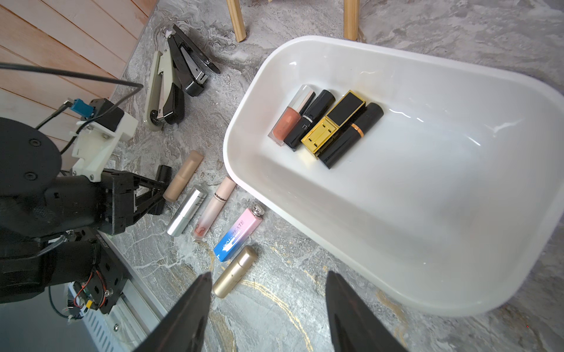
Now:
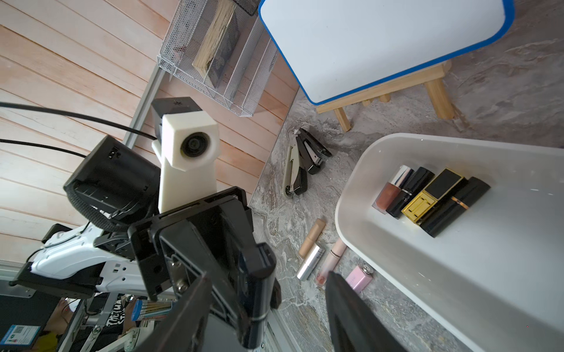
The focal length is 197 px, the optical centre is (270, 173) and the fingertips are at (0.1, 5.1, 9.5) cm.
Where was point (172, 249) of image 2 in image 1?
out of view
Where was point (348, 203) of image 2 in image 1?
[240, 130]
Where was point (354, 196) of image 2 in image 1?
[247, 123]
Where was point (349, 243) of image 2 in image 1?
[241, 182]
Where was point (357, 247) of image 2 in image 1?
[250, 186]
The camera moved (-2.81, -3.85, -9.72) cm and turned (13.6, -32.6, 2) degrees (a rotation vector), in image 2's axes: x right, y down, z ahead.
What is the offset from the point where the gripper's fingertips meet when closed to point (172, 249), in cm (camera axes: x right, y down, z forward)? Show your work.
In image 1: out of view, so can't triangulate
Depth by eye ≈ 14.8 cm
Right of the camera ≈ -7.4 cm
Down from the camera ≈ 5.3 cm
From the fingertips = (right, down, depth) - fingertips = (-7.4, 5.3, 14.8) - (0.1, 5.1, 9.5) = (-7.5, 0.2, 5.3) cm
Between the fingers? no
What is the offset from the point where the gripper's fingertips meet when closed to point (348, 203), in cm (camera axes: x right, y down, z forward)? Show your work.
In image 1: (240, 130)
Lens distortion: small, but non-square pixels can throw off triangulation
Depth by eye ≈ 31.6 cm
Right of the camera ≈ 12.4 cm
Down from the camera ≈ 4.4 cm
From the fingertips = (right, down, depth) - fingertips = (12.4, 4.4, 31.6) - (0.1, 5.1, 9.5) = (12.3, -0.7, 22.1) cm
Between the fingers? no
